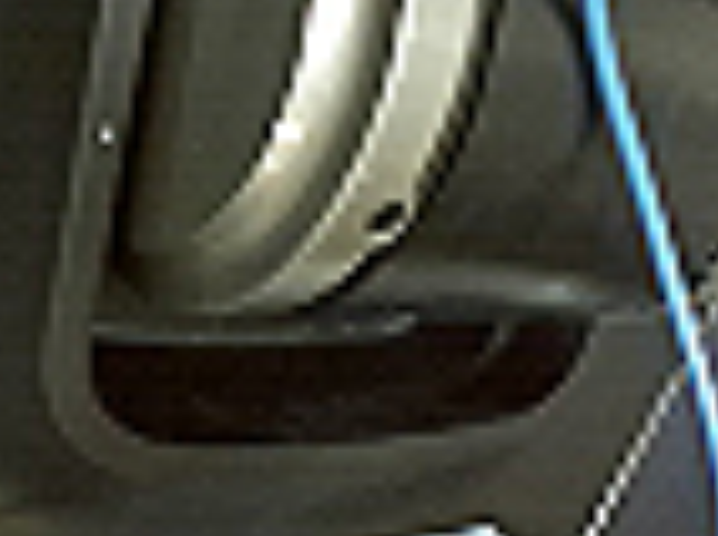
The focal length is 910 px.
[request] how far between pixel (611, 359) and pixel (652, 5)
[cm]
[reply] 21.3
[request] Need depth of pixel (207, 35) from the camera. [cm]
[reply] 17.5
[request] Estimate the camera's range to pixel (611, 359). [cm]
[reply] 38.3
